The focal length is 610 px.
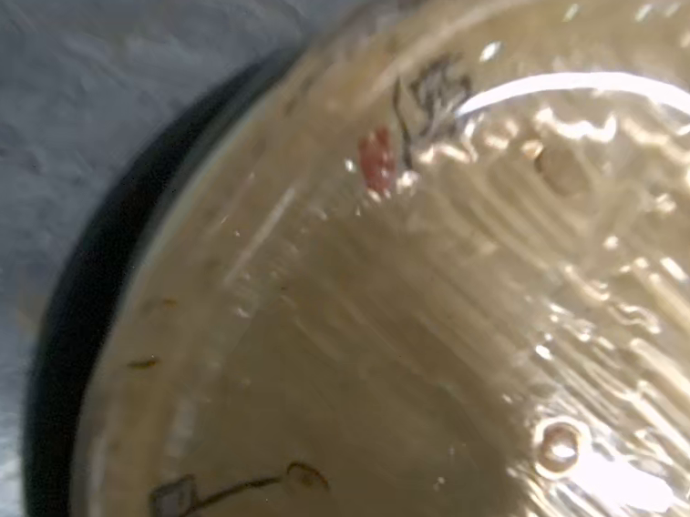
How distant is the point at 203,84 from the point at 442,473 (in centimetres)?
8.3

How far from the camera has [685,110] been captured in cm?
11.4

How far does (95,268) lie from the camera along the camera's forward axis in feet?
0.39

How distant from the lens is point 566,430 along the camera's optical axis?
0.389 ft

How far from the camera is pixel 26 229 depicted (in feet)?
0.38

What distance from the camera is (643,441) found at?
4.72 inches

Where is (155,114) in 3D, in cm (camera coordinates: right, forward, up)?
(-3.6, 11.8, 2.5)

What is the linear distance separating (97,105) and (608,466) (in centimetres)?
11.8

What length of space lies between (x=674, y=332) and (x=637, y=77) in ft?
0.15

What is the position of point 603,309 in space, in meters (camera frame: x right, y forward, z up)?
(0.050, 0.118, -0.009)

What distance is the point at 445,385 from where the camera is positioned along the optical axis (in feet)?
0.38

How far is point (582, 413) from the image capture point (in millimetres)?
119

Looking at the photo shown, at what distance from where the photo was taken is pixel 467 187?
114 millimetres

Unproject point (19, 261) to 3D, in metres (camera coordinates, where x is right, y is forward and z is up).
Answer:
(-0.061, 0.116, -0.001)

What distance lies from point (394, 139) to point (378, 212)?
12mm

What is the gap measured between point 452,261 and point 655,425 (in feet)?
0.17

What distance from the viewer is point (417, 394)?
0.12 metres
